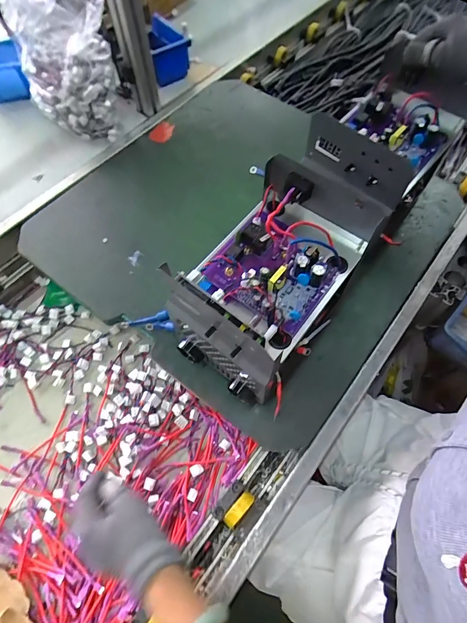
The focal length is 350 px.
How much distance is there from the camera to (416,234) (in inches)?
23.99

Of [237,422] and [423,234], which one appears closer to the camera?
[237,422]

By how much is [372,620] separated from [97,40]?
973 millimetres

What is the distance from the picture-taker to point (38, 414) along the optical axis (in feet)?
1.835

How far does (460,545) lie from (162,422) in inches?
16.20

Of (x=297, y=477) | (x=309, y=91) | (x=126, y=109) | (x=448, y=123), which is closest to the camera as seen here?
(x=297, y=477)

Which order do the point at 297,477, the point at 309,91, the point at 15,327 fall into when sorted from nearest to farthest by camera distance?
the point at 297,477
the point at 15,327
the point at 309,91

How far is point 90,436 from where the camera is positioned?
21.02 inches

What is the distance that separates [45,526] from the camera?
0.483 metres

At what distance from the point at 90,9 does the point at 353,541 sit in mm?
902

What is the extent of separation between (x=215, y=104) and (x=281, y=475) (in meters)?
0.701

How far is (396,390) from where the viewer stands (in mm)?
941

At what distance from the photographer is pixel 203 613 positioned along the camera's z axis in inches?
12.61

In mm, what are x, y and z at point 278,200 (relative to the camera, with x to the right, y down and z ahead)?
(60, -146, 469)

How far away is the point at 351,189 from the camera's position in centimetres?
46.9

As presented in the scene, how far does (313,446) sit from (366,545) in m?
0.129

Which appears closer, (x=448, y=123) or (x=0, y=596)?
(x=0, y=596)

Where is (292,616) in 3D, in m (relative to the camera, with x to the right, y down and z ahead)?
(0.086, 0.446, 0.502)

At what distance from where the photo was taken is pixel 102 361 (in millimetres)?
597

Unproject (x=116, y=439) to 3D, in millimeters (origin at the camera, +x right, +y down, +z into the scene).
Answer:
(-173, 190, 525)

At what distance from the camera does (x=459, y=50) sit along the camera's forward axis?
46.2 cm

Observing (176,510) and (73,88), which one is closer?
(176,510)

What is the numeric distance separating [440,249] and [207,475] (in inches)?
20.84
